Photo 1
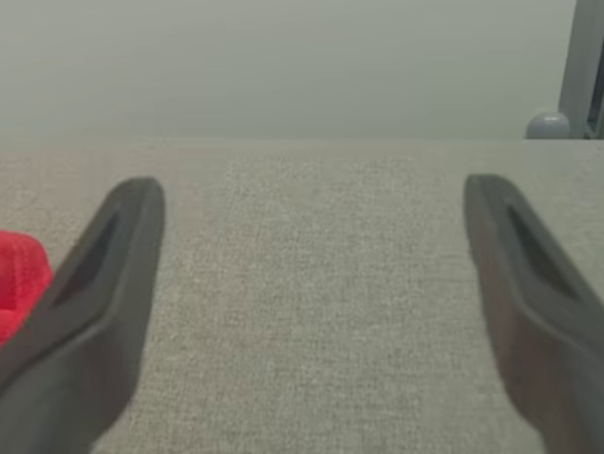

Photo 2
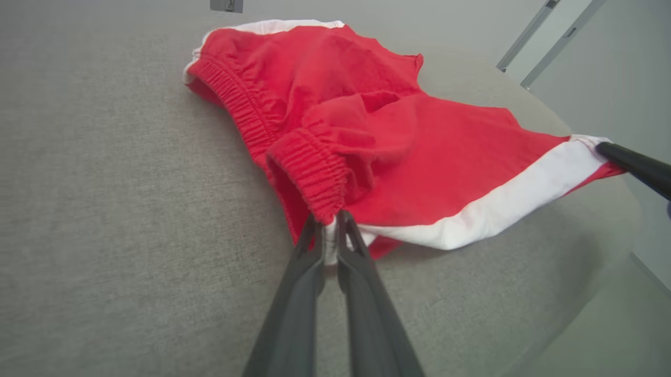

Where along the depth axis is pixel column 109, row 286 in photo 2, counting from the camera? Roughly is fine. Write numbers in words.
Eleven centimetres

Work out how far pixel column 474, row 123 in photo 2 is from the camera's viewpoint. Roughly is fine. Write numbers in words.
Twenty-six centimetres

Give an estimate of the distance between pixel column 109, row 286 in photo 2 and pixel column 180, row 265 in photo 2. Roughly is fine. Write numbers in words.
Three centimetres

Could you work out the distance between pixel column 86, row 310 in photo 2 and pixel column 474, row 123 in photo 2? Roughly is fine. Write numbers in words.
Thirty-two centimetres

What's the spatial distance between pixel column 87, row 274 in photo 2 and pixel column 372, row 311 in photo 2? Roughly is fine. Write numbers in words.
Thirteen centimetres

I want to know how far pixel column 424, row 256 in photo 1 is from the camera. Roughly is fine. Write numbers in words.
Thirty-two centimetres

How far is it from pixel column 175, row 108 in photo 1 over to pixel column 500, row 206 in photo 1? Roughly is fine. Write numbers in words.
Sixty-seven centimetres

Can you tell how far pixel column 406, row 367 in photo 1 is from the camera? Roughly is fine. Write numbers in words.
Twenty-seven centimetres

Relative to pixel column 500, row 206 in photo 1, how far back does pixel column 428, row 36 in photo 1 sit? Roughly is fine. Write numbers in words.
Fifty-seven centimetres

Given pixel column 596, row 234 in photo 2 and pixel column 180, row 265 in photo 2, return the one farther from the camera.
Pixel column 596, row 234 in photo 2

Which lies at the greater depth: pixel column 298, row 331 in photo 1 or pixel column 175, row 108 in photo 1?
Pixel column 175, row 108 in photo 1

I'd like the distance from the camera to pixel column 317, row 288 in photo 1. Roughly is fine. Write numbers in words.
Thirty-one centimetres

